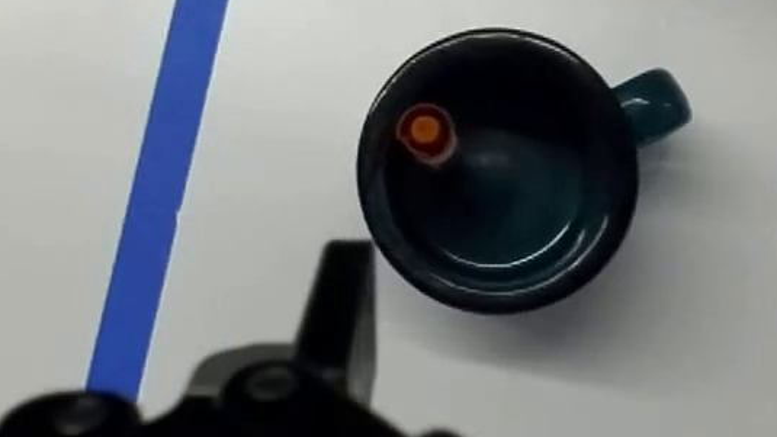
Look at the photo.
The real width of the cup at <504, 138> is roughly 10.1 cm.
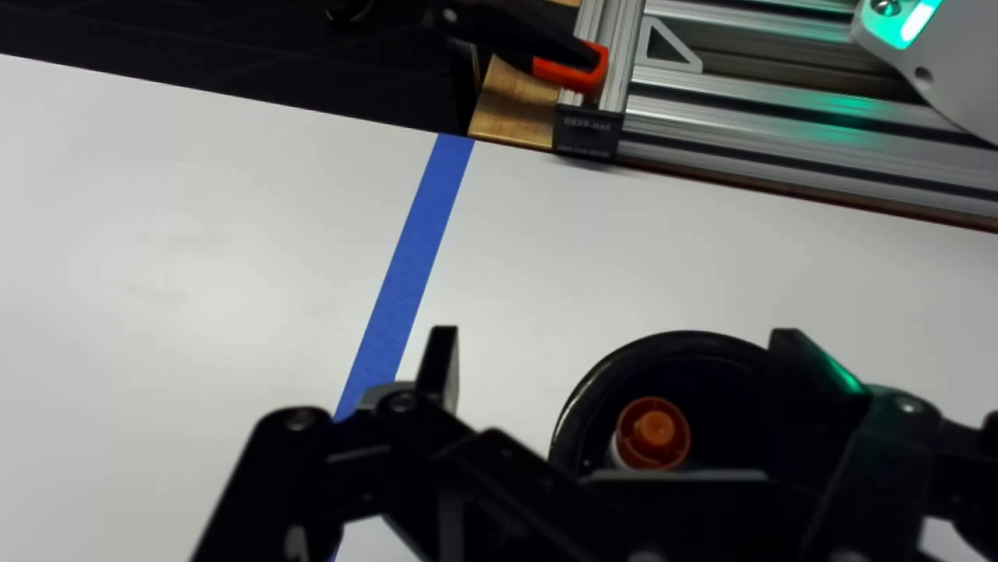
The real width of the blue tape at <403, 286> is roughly 2.3 cm.
